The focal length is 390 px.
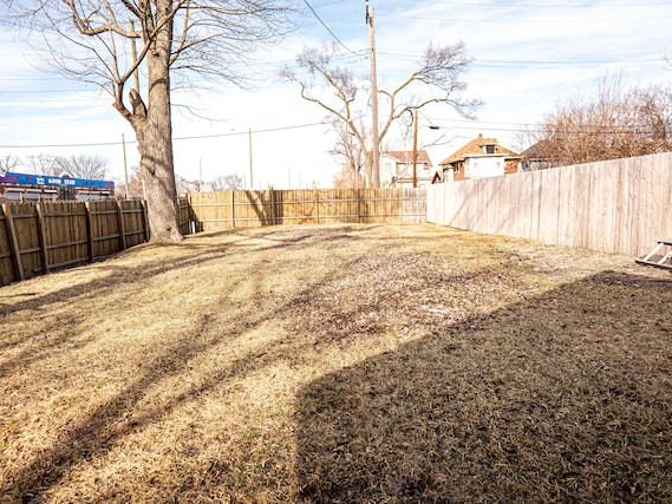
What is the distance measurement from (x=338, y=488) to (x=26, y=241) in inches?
346

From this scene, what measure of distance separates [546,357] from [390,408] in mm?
1596

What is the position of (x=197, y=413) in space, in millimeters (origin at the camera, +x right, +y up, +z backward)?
(-1008, -1178, -2837)

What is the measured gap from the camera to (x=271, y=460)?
2.32 meters

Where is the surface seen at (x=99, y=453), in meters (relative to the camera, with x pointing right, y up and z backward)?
(-1.47, -1.26, -2.41)

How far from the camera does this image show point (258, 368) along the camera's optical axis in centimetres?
353

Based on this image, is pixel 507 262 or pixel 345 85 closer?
pixel 507 262

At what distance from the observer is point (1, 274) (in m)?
7.36

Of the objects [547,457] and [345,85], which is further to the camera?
[345,85]

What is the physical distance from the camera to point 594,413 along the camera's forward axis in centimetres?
263

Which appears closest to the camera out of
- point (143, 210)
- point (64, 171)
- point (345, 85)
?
point (143, 210)

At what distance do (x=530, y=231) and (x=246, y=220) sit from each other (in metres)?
13.2

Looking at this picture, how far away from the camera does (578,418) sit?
2596 millimetres

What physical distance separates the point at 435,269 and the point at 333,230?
7.79 meters

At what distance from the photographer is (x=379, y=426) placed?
2.61 m

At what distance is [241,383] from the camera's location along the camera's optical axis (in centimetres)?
328

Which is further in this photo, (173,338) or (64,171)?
(64,171)

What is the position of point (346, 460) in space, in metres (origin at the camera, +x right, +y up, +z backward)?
(0.06, -1.22, -2.31)

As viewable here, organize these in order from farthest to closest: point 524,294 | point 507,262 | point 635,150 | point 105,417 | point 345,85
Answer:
1. point 345,85
2. point 635,150
3. point 507,262
4. point 524,294
5. point 105,417

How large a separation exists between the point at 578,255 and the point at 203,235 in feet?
38.2

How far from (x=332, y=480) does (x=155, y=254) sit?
922 centimetres

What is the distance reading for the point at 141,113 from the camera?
11.7 meters

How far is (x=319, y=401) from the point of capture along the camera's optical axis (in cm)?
295
